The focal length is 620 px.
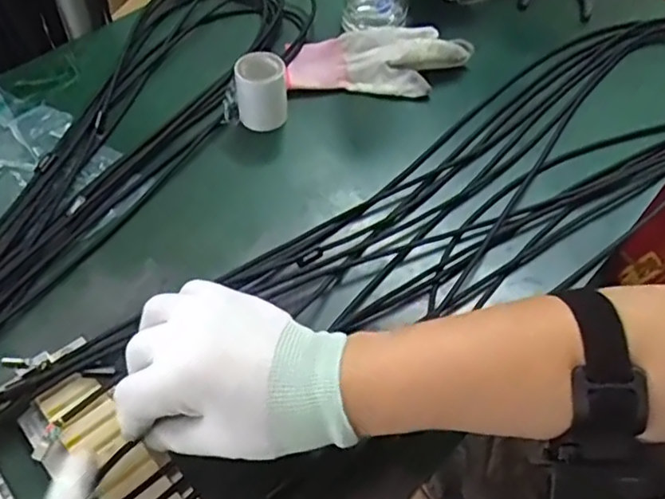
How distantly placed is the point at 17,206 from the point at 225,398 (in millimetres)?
274

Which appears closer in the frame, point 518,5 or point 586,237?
point 586,237

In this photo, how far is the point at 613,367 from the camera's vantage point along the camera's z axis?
306 millimetres

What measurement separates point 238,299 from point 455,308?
17.1 centimetres

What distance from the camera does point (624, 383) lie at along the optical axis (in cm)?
30.3

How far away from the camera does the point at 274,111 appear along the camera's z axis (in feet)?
1.73

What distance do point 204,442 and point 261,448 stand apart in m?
0.03

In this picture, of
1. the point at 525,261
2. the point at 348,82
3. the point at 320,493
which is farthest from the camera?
the point at 348,82

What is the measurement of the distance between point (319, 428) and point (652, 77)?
1.929ft

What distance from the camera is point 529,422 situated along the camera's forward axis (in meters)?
0.32

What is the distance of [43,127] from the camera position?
0.52 metres

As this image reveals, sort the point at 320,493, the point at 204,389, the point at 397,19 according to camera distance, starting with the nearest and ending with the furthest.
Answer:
the point at 204,389 → the point at 320,493 → the point at 397,19

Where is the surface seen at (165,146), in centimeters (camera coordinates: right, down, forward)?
(-13.3, -8.2, 49.7)

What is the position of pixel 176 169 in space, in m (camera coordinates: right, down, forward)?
(-0.125, -0.065, 0.501)

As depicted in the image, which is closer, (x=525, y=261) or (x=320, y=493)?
(x=320, y=493)

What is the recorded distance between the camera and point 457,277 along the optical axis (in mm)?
438

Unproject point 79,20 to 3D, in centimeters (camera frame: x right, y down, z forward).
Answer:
(-24.8, -22.4, 60.9)

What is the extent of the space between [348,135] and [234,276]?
8.14 inches

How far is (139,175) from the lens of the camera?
488mm

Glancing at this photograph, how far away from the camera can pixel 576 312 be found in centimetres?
32.2

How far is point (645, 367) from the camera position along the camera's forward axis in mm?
307

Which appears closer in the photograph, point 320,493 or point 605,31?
point 320,493

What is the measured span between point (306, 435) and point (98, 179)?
0.937ft
